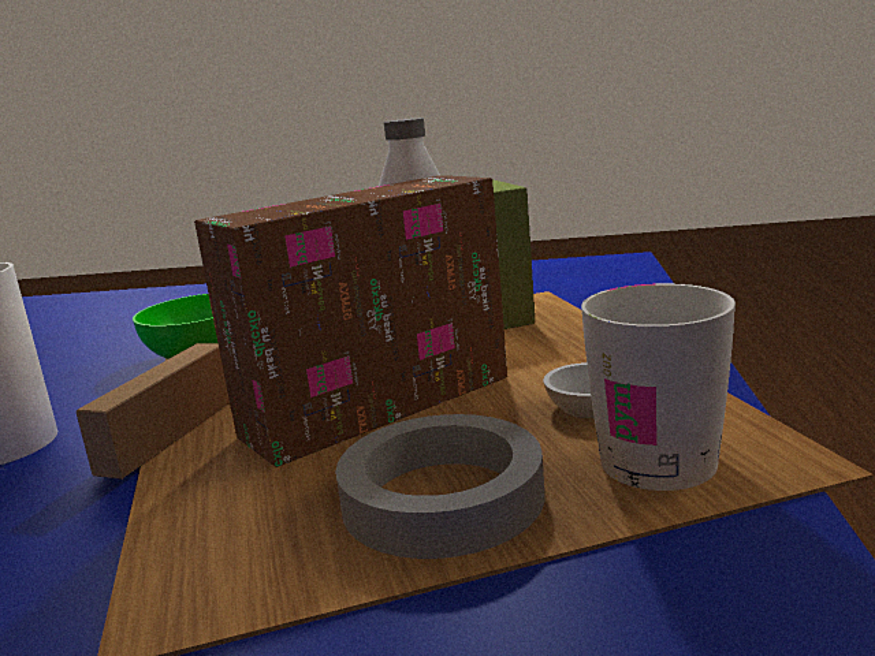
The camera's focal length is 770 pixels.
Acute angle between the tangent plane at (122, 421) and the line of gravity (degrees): 0 degrees
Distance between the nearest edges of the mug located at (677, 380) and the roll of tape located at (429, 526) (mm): 33 mm
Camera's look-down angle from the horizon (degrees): 17 degrees
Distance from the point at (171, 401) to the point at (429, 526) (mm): 231 mm
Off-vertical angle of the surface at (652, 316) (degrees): 3 degrees
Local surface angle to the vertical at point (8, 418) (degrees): 0 degrees
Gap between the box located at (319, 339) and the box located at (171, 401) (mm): 40 mm
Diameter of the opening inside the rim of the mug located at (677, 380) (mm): 70 mm
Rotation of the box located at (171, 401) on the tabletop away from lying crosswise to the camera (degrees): 71 degrees
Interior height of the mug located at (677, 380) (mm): 83 mm
